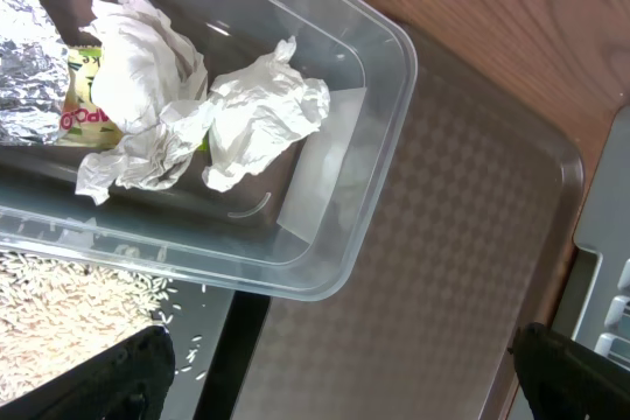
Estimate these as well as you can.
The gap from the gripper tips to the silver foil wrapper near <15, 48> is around 19.8 cm.
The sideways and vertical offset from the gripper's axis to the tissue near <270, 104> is 3.4 cm left and 3.7 cm up.
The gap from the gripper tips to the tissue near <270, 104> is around 12.8 cm.
